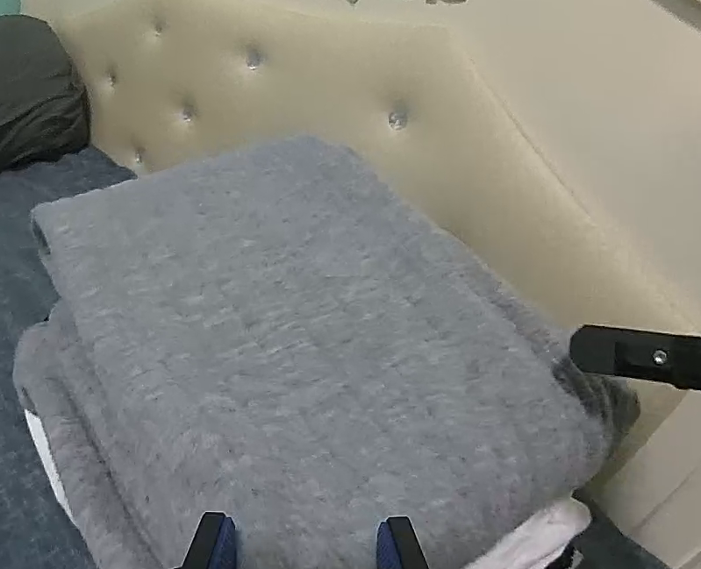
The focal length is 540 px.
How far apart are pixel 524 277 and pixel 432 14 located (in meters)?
0.247

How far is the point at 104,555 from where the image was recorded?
12.8 centimetres

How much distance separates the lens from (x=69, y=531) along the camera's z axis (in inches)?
12.78

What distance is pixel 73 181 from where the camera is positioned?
697mm

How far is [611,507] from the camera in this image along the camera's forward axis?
0.461m

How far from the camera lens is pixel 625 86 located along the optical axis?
37.2cm

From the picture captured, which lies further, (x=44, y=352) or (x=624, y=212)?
(x=624, y=212)

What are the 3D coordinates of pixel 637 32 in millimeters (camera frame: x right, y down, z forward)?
(222, -207, 352)

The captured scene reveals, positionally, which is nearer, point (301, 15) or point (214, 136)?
point (301, 15)

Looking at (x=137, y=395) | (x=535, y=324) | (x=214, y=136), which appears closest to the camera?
(x=137, y=395)

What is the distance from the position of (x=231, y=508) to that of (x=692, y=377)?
15.3cm

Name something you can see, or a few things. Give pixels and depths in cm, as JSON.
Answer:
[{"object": "headboard", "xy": [392, 69], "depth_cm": 47.3}]

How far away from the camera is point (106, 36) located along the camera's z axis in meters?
0.680

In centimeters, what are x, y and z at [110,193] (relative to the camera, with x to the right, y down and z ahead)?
(-11.0, -4.7, 23.7)

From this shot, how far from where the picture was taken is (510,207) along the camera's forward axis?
44.4cm

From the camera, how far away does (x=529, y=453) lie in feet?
0.571

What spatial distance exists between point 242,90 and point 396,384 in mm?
485

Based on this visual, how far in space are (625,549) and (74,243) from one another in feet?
1.633
